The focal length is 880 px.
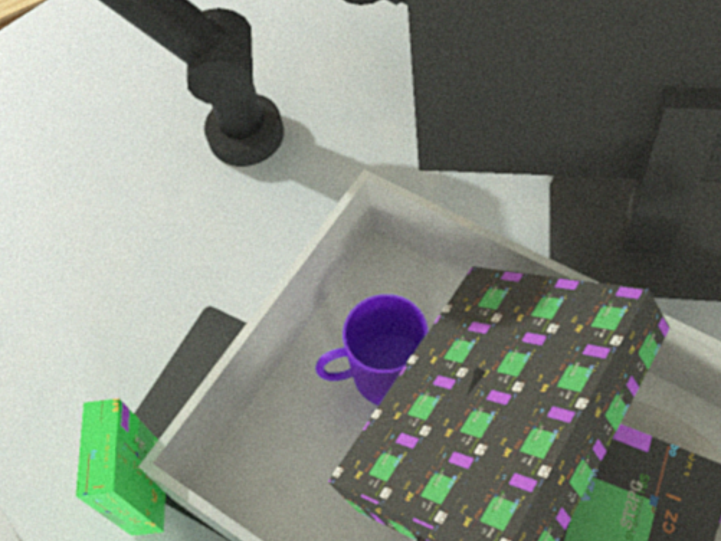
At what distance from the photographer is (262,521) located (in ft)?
3.097

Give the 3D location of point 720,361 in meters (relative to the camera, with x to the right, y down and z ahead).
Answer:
(0.353, 0.089, 0.878)

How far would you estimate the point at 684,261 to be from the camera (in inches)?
40.72

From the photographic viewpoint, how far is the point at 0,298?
1109 millimetres

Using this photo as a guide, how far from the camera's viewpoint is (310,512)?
3.096ft

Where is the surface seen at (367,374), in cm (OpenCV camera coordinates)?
(0.7, 10.7, 91.6)

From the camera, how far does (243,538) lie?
0.821 meters

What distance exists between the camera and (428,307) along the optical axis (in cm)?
104.3

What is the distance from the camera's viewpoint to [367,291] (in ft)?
3.479

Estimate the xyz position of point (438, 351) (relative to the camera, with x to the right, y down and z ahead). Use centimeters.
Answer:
(7.7, 8.0, 88.0)

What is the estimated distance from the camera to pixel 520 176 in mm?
1123

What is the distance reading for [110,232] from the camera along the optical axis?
114.2 centimetres
